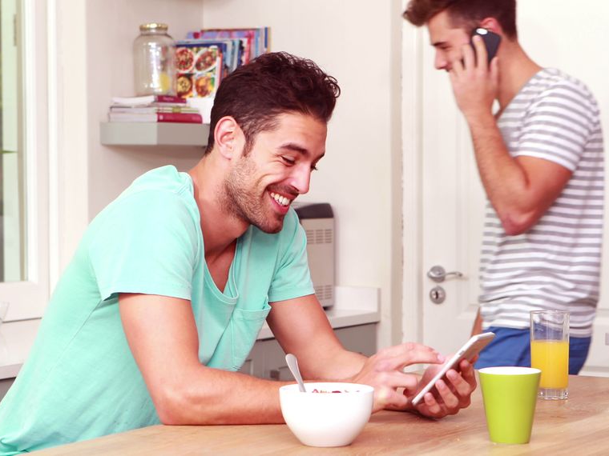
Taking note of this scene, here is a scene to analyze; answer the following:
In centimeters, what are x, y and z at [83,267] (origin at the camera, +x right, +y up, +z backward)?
(-33, -6, -157)

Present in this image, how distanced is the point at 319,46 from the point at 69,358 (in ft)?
7.32

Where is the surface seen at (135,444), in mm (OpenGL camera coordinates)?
(-207, -265, -1293)

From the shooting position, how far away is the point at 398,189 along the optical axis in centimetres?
354

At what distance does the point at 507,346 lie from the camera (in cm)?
201

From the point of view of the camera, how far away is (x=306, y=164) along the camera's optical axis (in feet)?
5.53

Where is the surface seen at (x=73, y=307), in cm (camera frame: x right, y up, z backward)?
(-34, -12, -157)

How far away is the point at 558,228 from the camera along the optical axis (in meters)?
2.06

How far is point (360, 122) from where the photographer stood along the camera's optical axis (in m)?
3.53

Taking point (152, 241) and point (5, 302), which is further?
point (5, 302)

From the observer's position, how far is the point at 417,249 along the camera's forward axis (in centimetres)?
352

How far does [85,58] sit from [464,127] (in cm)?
123

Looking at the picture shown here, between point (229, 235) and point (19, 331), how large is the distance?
1416mm

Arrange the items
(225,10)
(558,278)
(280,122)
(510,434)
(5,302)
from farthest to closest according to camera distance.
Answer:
(225,10), (5,302), (558,278), (280,122), (510,434)

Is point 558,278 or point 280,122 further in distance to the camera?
point 558,278

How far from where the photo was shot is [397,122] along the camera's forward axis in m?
3.53

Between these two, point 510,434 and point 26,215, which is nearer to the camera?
point 510,434

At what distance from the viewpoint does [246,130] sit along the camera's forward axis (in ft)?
5.49

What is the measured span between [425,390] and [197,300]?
40 cm

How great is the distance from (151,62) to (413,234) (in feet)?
3.38

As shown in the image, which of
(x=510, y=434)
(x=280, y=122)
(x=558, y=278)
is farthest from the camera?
(x=558, y=278)

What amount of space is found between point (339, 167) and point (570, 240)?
5.25ft

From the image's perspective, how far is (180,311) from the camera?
147cm
